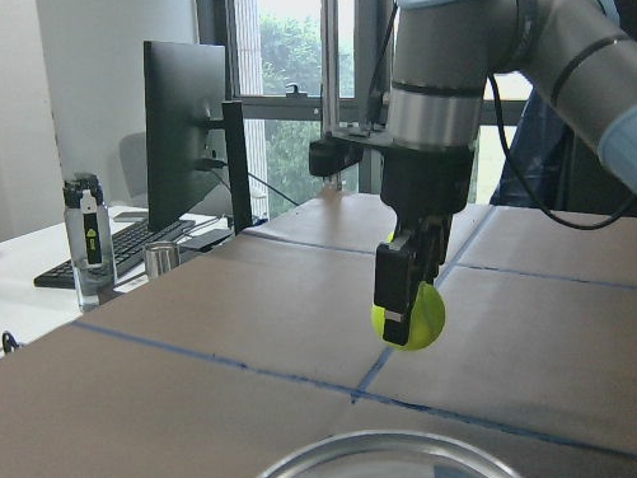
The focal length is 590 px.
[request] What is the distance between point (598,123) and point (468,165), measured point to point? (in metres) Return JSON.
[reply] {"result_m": 0.092}
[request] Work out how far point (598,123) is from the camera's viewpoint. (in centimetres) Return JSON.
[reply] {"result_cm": 39.6}
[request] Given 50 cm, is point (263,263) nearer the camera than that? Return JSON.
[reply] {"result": false}
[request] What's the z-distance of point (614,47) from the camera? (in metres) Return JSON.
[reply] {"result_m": 0.397}
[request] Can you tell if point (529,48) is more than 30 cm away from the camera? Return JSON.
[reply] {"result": true}
